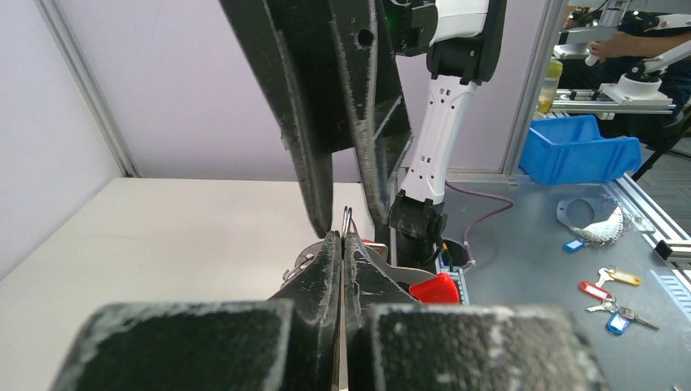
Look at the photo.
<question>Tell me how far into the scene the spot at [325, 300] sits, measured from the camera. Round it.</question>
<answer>8cm</answer>
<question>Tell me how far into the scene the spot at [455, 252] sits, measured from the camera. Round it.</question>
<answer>67cm</answer>
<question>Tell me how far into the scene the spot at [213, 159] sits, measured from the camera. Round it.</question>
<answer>94cm</answer>
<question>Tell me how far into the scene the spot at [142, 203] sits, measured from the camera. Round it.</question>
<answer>83cm</answer>
